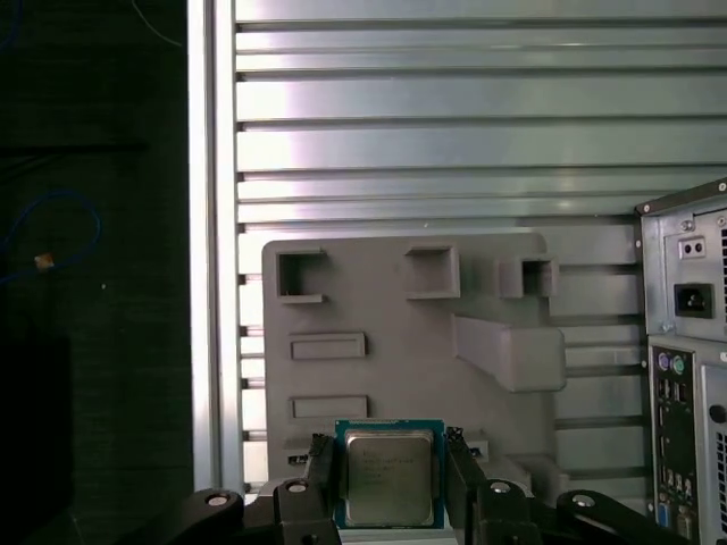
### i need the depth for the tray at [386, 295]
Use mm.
The camera is 341 millimetres from the tray at [386, 295].

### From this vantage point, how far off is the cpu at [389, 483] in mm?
The depth is 147 millimetres.

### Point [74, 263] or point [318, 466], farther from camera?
That's point [74, 263].

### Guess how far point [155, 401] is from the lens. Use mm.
Depth: 1179 millimetres.

